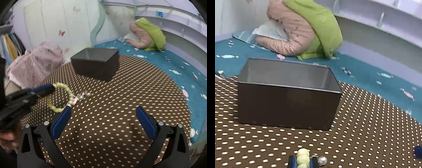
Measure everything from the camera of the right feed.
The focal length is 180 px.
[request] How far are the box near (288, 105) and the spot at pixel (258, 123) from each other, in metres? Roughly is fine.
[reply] Close to 0.05 m.
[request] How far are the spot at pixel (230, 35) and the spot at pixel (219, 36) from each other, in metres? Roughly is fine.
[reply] Close to 0.14 m.
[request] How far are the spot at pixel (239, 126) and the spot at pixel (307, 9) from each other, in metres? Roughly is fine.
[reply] Close to 1.32 m.
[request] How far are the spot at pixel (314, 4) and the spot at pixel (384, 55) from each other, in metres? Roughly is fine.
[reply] Close to 0.79 m.
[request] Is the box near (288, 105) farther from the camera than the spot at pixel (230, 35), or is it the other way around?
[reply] The spot at pixel (230, 35) is the more distant one.
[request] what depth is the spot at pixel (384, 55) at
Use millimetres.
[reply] About 1629 mm from the camera.
